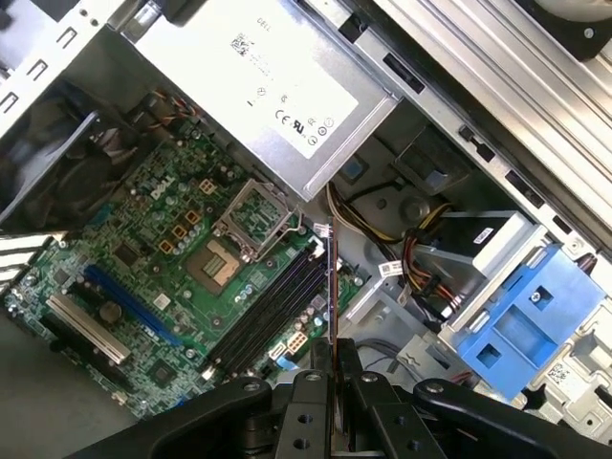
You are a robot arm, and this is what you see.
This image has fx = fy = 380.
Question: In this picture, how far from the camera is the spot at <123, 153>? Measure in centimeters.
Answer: 27.2 cm, roughly.

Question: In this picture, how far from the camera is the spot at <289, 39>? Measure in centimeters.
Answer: 20.8 cm, roughly.

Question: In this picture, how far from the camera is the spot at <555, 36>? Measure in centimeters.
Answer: 36.0 cm, roughly.

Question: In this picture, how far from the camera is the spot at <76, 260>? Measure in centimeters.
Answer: 35.2 cm, roughly.

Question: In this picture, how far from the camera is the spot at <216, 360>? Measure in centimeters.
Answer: 35.6 cm, roughly.

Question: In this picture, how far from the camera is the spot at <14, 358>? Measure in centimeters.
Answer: 32.0 cm, roughly.

